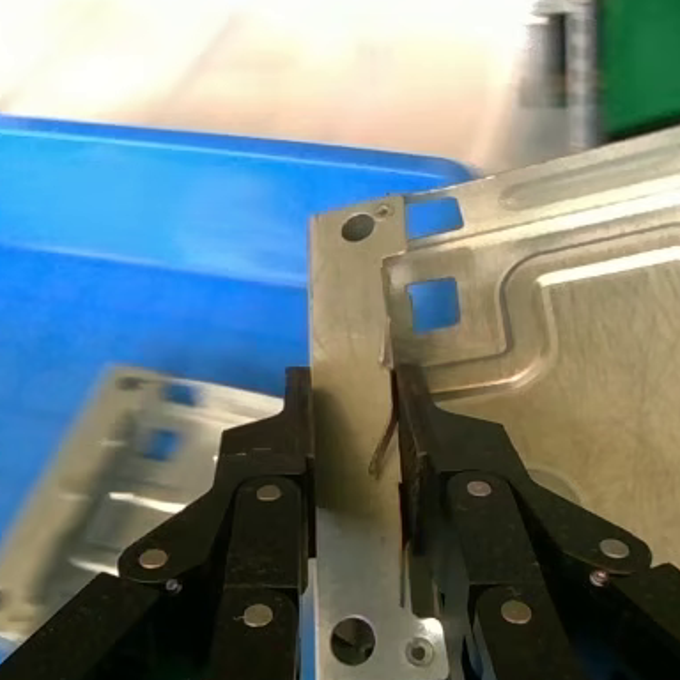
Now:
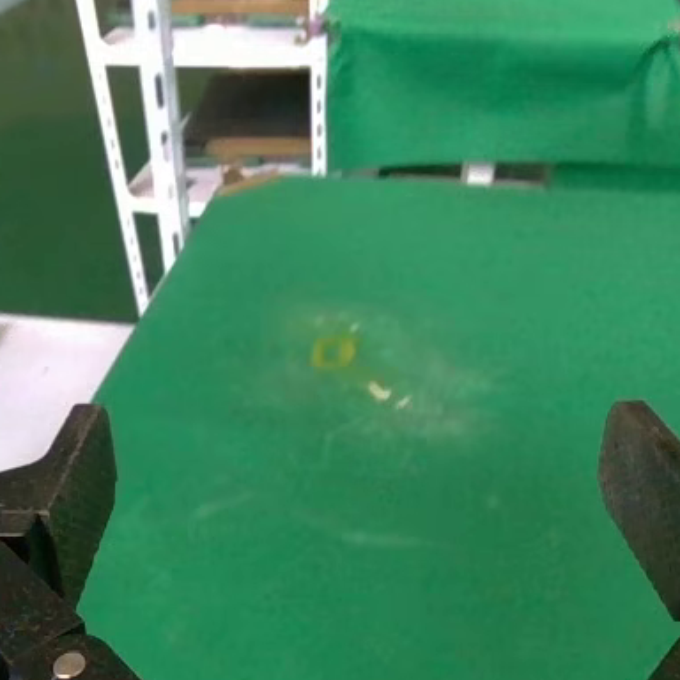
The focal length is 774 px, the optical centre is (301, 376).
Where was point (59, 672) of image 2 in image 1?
on the gripper
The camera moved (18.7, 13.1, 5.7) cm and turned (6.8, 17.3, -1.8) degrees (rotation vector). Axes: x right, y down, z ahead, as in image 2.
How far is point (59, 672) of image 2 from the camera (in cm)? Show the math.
Same point in image 1: it moves with the camera, so can't triangulate
Depth by eye ≈ 8.6 cm
